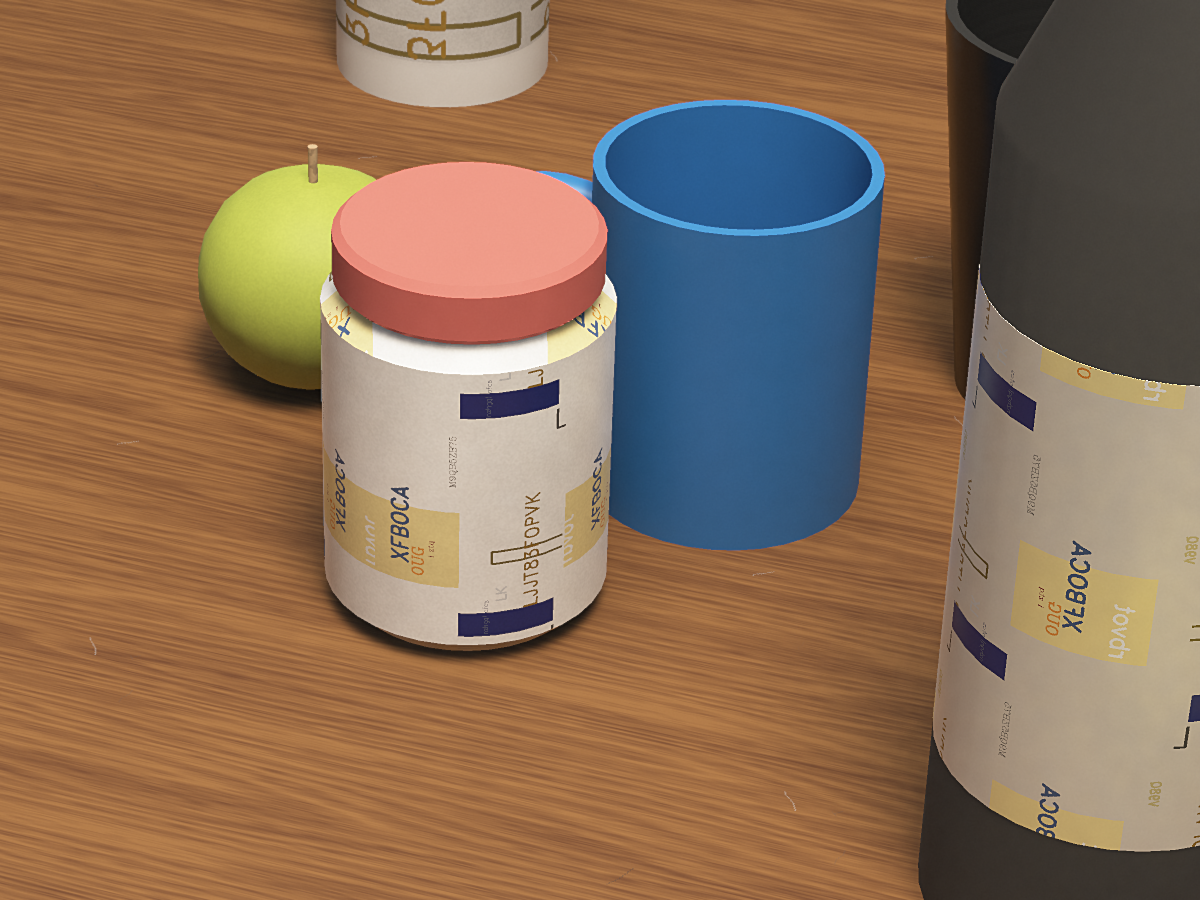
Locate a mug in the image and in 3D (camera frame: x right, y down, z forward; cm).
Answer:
[737, 318], at (3.3, -3.1, 81.0)

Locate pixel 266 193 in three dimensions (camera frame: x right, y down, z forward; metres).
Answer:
(-0.086, -0.066, 0.881)

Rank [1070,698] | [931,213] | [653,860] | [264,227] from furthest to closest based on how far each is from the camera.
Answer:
[931,213], [264,227], [653,860], [1070,698]

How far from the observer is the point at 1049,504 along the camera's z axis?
653 millimetres

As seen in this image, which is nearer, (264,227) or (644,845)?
(644,845)

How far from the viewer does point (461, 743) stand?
2.546ft

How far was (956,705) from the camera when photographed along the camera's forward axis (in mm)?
698

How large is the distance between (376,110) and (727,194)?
20.6 cm

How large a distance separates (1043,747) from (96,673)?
23.6cm

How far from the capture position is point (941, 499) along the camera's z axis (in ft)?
2.850

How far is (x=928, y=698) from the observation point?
79.6 cm

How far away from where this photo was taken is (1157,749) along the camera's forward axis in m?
0.673

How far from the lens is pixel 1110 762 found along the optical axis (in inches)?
26.61

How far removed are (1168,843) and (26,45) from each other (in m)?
0.531

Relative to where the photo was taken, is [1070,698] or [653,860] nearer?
[1070,698]

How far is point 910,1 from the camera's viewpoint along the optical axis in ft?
3.685

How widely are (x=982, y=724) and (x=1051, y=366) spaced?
0.290 ft

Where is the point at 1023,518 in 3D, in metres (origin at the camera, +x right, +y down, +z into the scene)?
(0.082, 0.013, 0.659)
